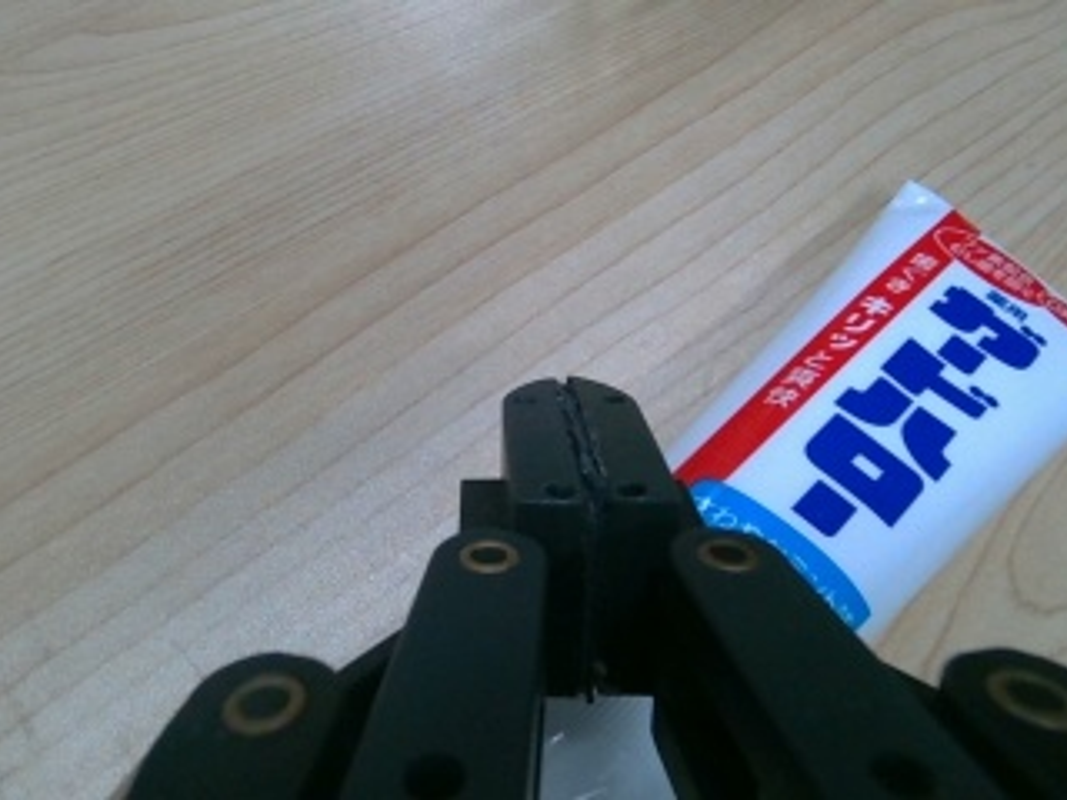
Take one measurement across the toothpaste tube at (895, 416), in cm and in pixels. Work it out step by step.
True size ≈ 4.7 cm
Edges: (791, 324), (998, 507)
Size in pixels = √((998 - 791)² + (507 - 324)²) = 276 px
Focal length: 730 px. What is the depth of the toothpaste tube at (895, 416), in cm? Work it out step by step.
Depth = focal length · true size / size in pixels = 730 · 4.7 / 276 = 12.4 cm
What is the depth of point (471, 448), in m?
0.145
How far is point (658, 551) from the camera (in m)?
0.079
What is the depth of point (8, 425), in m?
0.144
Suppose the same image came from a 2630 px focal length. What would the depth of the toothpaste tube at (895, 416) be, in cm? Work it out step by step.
Depth = focal length · true size / size in pixels = 2630 · 4.7 / 276 = 44.8 cm
